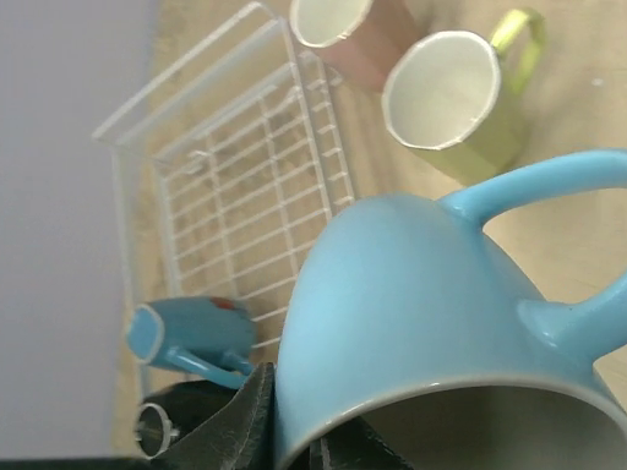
Which side of the yellow-green mug at (452,104) do I nudge, right or left, so it ends up farther from the middle of the image?
left

To shift a digital zoom from framing the light blue cup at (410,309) to framing the blue mug at (201,335), which horizontal direction must the view pan in the image, right or left?
left

I want a half-size crop that excludes the light blue cup. Which half do I discard, left or right?
right

If the yellow-green mug at (452,104) slid into the blue mug at (201,335), which way would the blue mug at (201,335) get knocked from the camera's view, right or left?
left

Cutting away the image from the top down, is the yellow-green mug at (452,104) gone before the light blue cup?
yes

